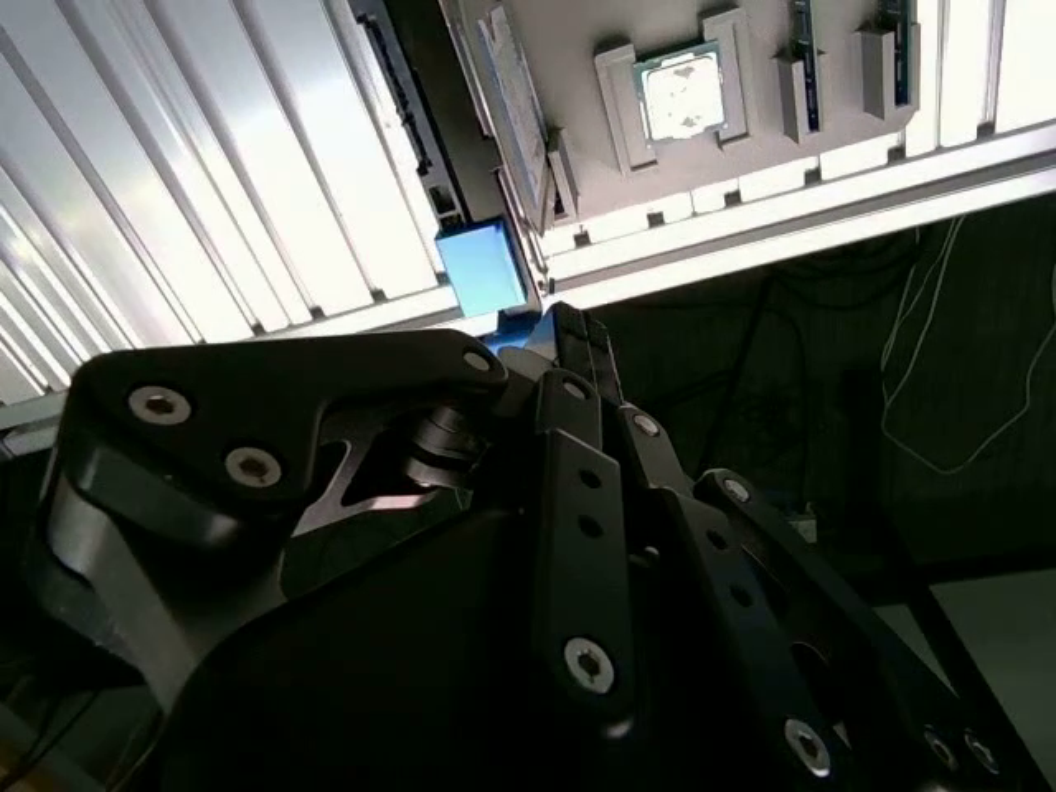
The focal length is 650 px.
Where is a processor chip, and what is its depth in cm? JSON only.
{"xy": [680, 83], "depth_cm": 28.6}
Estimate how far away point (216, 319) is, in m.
0.39
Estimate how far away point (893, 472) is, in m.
1.49
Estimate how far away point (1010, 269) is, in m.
1.22
